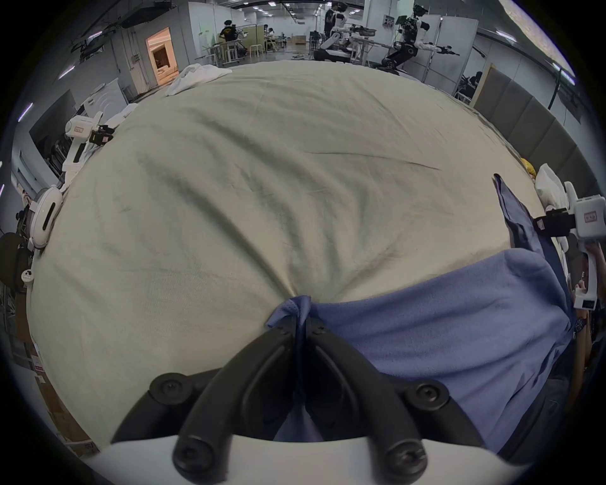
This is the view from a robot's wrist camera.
- Find out if the surface at (225, 214) is farther than 4 inches from the camera
= yes
- Is the separation between the surface at (230, 208) and the camera under 2.5 inches?
= no
- Please tell me the depth of the surface at (405, 139) as seen from the camera. Answer in inches. Leave out the unit.
= 7.0
- For the surface at (311, 87) and the surface at (307, 165), whose distance to the camera is larger?
= surface at (311, 87)
